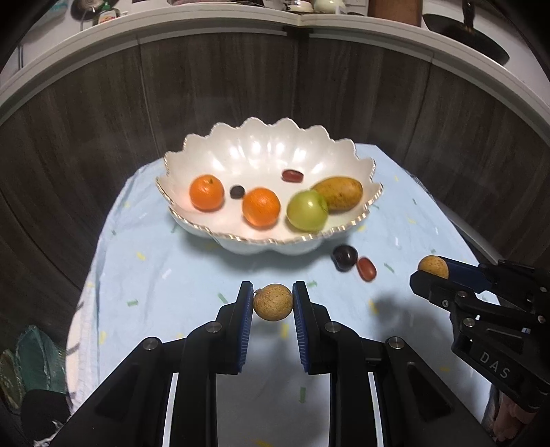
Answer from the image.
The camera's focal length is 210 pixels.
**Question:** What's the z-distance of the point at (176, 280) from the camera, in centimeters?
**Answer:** 20.2cm.

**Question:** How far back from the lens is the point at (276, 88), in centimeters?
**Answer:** 50.1cm.

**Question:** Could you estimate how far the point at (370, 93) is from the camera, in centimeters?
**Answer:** 38.7cm.

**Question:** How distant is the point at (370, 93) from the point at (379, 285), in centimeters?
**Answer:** 44.9cm.

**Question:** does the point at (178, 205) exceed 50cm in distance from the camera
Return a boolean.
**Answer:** False

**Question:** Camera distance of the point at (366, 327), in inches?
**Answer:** 6.9in.

